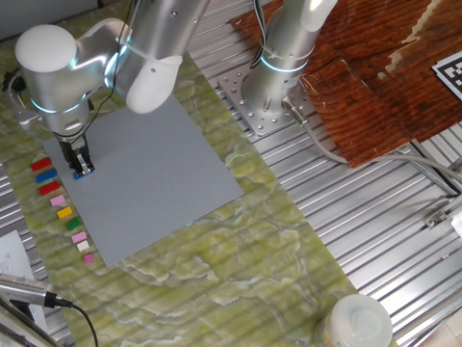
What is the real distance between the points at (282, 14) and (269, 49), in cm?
10.2
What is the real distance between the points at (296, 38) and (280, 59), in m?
0.075
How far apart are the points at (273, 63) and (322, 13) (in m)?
0.174
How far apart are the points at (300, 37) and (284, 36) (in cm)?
3.6
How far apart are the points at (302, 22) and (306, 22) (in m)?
0.008
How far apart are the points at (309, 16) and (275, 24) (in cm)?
9.4
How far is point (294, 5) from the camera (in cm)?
91.9
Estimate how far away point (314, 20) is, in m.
0.939
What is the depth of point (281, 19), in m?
0.976
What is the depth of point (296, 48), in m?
1.016
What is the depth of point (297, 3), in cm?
90.5
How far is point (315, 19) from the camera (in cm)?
93.7
